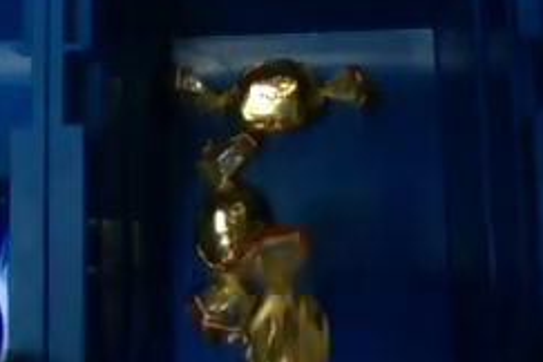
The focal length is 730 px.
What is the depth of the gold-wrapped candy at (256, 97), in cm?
21.4
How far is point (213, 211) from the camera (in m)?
0.20
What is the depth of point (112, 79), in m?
0.16
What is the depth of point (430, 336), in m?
0.21
